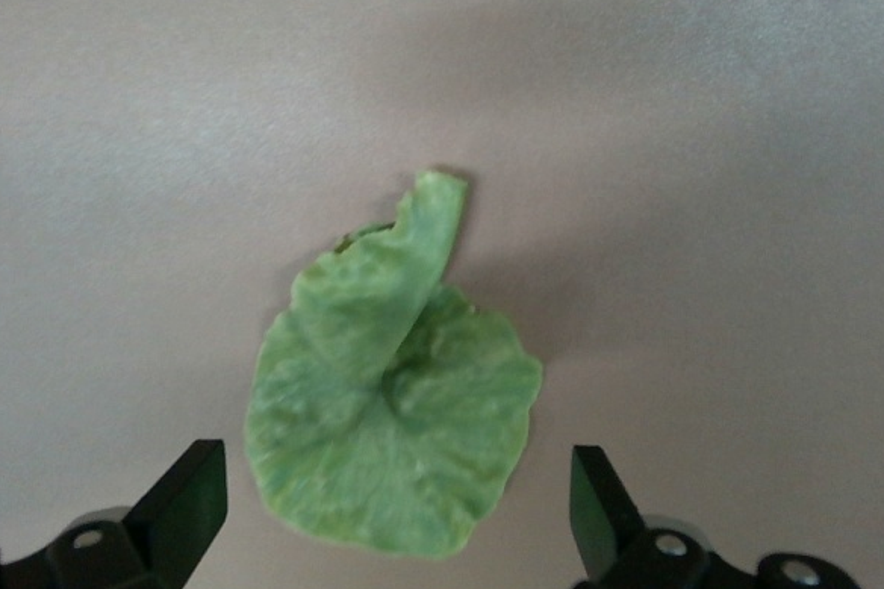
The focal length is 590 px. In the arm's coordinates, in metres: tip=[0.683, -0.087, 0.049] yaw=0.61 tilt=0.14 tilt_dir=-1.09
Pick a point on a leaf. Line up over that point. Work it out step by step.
Leaf: pixel (395, 392)
Spot straight below the gripper: (410, 391)
Error right in the picture ≈ -0.006 m
Error up in the picture ≈ -0.001 m
Picture right, in the arm's axes = (cos(yaw), sin(yaw)) = (cos(0.61), sin(0.61)) = (0.820, 0.573)
Picture up, in the arm's axes = (-sin(yaw), cos(yaw)) = (-0.573, 0.820)
Move = error right × picture right + error up × picture up = -0.006 × (0.820, 0.573) + (-0.001) × (-0.573, 0.820) = (-0.004, -0.004) m
Target = tip + move = (0.683, -0.087) + (-0.004, -0.004) = (0.679, -0.091) m
Distance to move = √((-0.004)² + (-0.004)²) = 0.006 m
Lined up before the move (within 0.02 m)? 0.006 < 0.02, so yes
